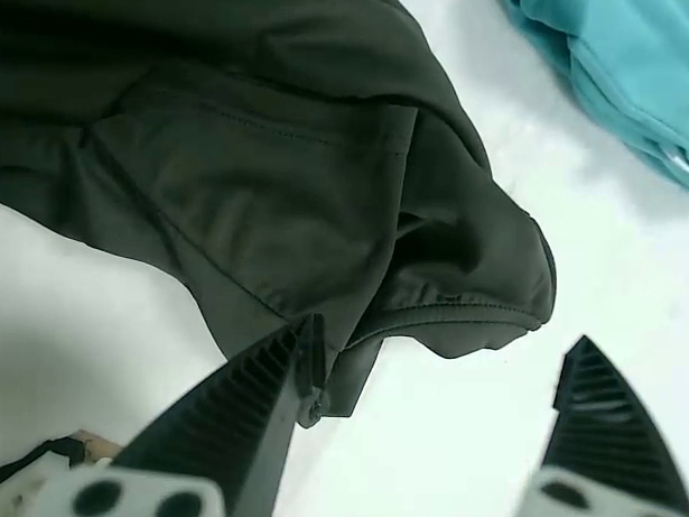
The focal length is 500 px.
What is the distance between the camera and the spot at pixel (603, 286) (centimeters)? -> I'd estimate 26.4 cm.
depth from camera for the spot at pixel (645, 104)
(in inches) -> Close to 8.6 in.
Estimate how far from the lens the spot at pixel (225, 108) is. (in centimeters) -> Estimated at 20.6 cm.
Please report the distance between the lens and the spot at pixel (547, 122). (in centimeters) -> Its depth is about 24.3 cm.
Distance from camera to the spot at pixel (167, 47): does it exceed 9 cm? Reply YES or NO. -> YES.
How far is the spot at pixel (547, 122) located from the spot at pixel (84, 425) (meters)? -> I get 0.255 m.
